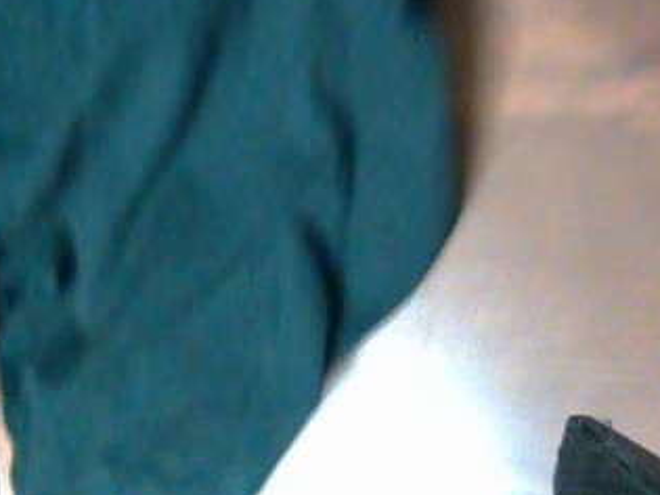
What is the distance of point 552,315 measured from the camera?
0.314 m

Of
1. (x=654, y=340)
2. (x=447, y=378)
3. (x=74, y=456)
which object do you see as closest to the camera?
(x=654, y=340)

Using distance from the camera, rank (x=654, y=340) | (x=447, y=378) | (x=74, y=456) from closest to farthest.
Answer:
(x=654, y=340) < (x=447, y=378) < (x=74, y=456)

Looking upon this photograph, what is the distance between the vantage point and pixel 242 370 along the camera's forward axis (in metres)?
0.337

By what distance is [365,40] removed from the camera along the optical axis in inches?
12.55

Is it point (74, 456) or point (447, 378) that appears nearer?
point (447, 378)

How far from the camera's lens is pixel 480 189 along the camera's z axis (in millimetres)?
325

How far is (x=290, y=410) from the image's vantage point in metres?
0.333

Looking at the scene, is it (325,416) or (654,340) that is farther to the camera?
(325,416)

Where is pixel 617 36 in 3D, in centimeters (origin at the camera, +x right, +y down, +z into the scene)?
(12.7, -9.4, 31.0)

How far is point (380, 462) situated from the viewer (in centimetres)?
33.4

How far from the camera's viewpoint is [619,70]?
30.9 cm

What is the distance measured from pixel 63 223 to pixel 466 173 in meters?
0.219

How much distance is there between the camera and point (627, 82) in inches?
12.15

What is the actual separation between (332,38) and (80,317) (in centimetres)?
19.9

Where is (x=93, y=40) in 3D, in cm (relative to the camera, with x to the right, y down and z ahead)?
(-13.4, -11.7, 37.1)

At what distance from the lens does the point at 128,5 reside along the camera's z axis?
0.363m

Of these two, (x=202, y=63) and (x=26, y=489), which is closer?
(x=202, y=63)

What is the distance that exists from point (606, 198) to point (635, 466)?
0.251m

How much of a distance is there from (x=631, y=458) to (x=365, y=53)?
266 millimetres

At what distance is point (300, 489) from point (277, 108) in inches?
7.50

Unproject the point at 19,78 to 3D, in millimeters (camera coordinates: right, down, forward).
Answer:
(-185, -100, 387)

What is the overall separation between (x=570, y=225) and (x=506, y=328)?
54mm
